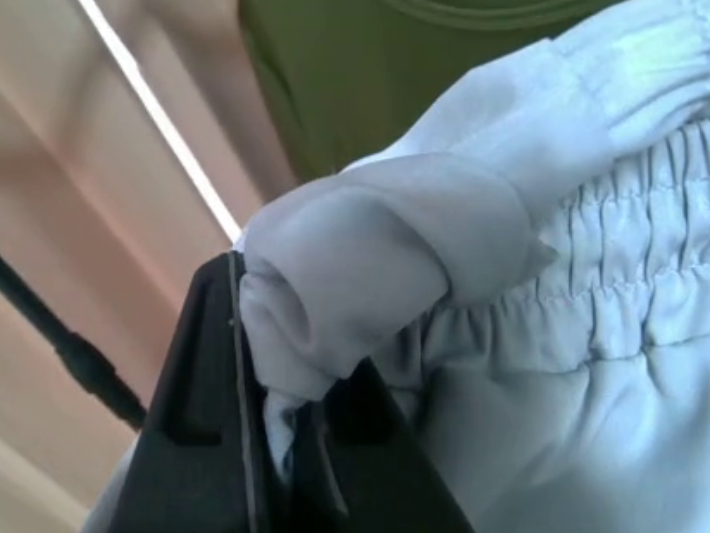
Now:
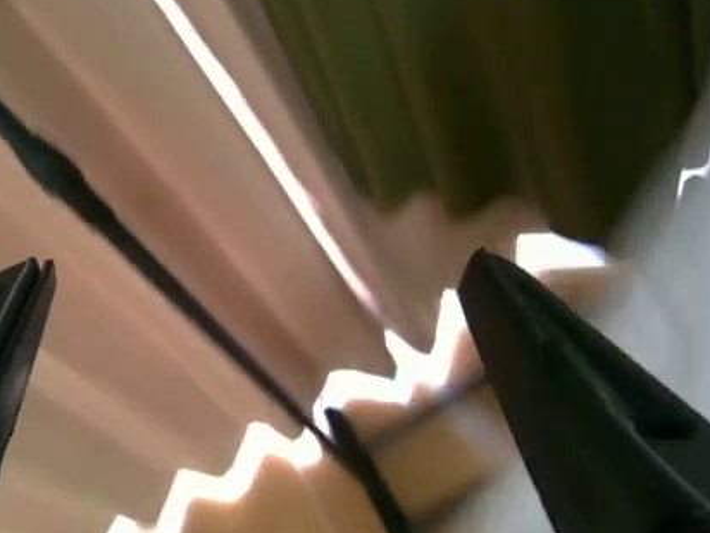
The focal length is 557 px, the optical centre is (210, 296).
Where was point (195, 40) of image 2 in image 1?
[234, 233]
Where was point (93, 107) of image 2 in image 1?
[135, 270]
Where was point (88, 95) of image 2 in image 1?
[131, 260]
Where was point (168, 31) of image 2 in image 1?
[210, 223]
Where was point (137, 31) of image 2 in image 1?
[182, 219]
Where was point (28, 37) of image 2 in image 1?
[84, 211]
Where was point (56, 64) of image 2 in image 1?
[105, 234]
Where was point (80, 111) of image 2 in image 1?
[121, 273]
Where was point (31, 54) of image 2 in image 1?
[85, 225]
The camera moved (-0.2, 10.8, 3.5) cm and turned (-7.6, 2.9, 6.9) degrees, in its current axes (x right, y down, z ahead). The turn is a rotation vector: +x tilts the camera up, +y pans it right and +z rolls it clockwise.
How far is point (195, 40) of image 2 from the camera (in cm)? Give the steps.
In image 1: (234, 233)
Lens distortion: small
Corrected for the turn = (234, 233) rotated by (7.6, -2.9, -6.9) degrees = (194, 156)
Shift in y = 156 - 40 = 116 px
Pixels from centre = 156 - 296 = -140 px
Depth = (focal length * move down - pixels from centre * move ahead) / shift = (557 * 10.8 - (-140) * 3.5) / 116 = (6015.6 - (-490)) / 116 = 6505.6 / 116 = 56.1 cm
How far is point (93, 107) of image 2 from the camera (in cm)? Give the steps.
In image 1: (135, 270)
Lens distortion: small
Corrected for the turn = (135, 270) rotated by (7.6, -2.9, -6.9) degrees = (98, 206)
Shift in y = 206 - 107 = 99 px
Pixels from centre = 206 - 296 = -90 px
Depth = (focal length * move down - pixels from centre * move ahead) / shift = (557 * 10.8 - (-90) * 3.5) / 99 = (6015.6 - (-315)) / 99 = 6330.6 / 99 = 63.9 cm
